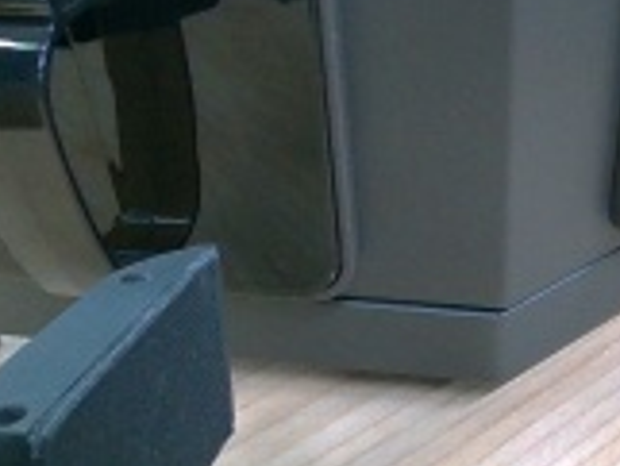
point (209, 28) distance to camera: 13.9 cm
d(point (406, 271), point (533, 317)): 2.8 cm
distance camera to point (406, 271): 16.0 cm
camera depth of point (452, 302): 16.0 cm
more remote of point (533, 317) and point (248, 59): Point (533, 317)
